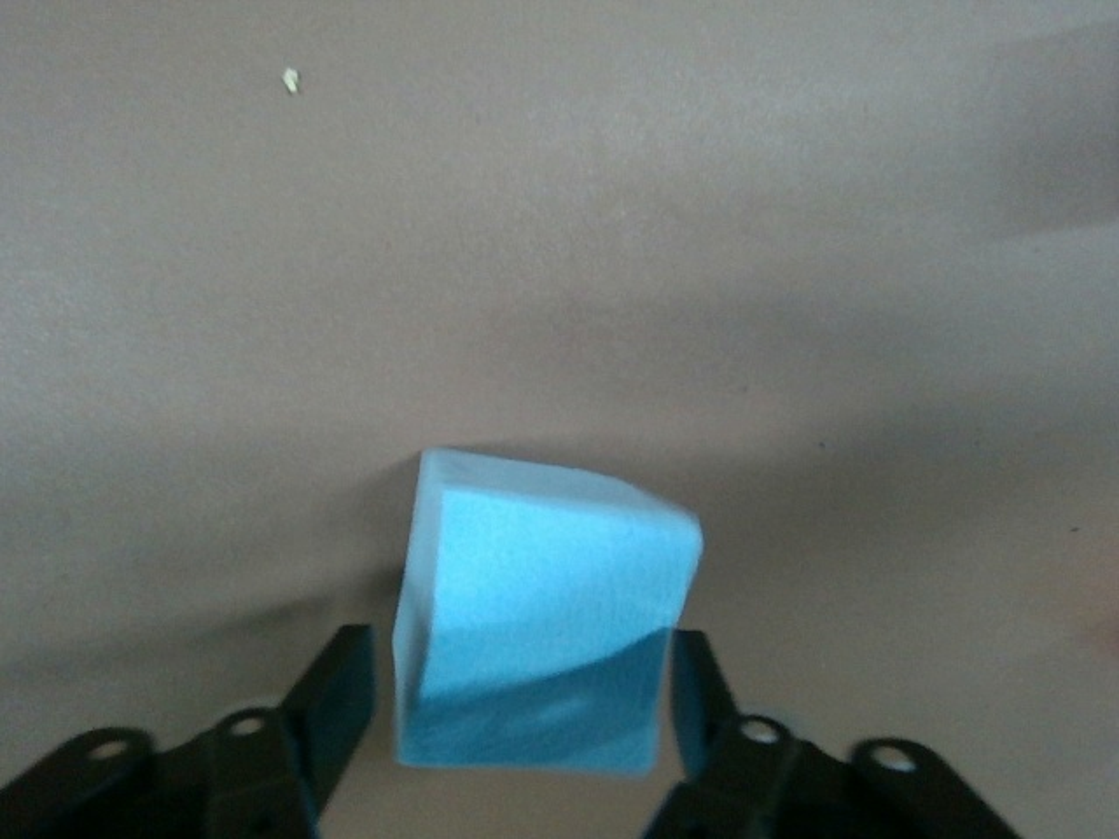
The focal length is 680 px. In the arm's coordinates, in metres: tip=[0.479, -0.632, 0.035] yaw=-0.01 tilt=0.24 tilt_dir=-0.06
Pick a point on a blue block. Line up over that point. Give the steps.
Blue block: pixel (541, 617)
Where the gripper would land: (522, 683)
Offset right in the picture: about 0.002 m
Offset up in the picture: about 0.022 m
Picture right, in the arm's axes = (cos(yaw), sin(yaw)) = (cos(-0.01), sin(-0.01)) = (1.000, -0.010)
Picture up, in the arm's axes = (-sin(yaw), cos(yaw)) = (0.010, 1.000)
Move = offset right * picture right + offset up * picture up = 0.002 * (1.000, -0.010) + 0.022 * (0.010, 1.000) = (0.002, 0.022) m
New position = tip + move = (0.479, -0.632) + (0.002, 0.022) = (0.481, -0.610) m
Distance to move = sqrt(0.002^2 + 0.022^2) = 0.022 m
Lined up before the move (within 0.02 m)? 0.022 >= 0.02, so no
